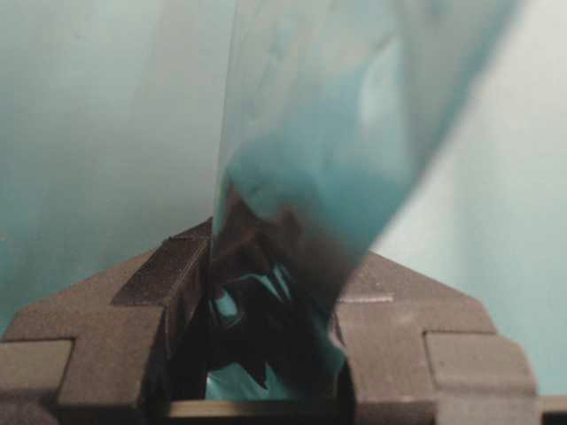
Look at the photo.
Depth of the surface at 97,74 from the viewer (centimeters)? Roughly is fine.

That's 21 centimeters.

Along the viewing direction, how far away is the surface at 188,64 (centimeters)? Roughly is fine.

Looks like 21 centimeters.

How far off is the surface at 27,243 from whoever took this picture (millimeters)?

I'd estimate 172 millimeters.

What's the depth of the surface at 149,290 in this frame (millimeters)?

I'd say 110 millimeters.

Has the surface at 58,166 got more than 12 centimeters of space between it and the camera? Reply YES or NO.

YES

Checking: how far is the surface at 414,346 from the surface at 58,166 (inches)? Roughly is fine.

Roughly 5 inches in a straight line.

